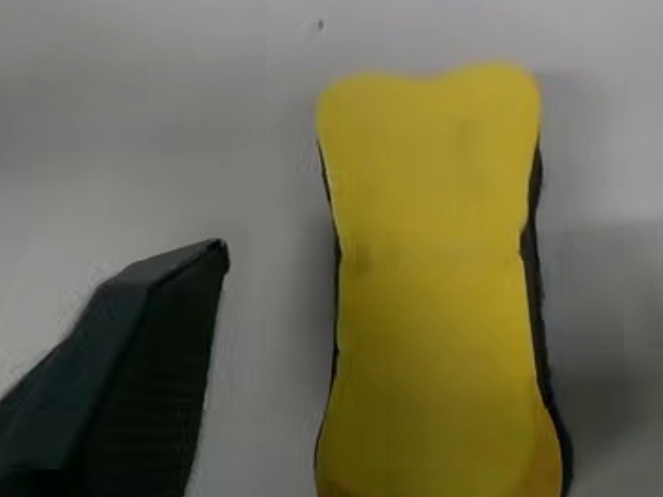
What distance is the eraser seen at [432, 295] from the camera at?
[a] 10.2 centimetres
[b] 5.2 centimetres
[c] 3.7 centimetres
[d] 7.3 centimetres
a

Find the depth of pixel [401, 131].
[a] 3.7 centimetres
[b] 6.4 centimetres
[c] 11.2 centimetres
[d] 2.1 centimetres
c

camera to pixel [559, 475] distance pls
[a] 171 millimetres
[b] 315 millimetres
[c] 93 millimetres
c

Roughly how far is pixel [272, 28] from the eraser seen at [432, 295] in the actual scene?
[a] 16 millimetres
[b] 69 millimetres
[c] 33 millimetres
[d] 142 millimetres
b

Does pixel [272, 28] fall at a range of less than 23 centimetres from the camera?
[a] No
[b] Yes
b

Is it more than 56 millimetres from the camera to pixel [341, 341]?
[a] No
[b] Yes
b

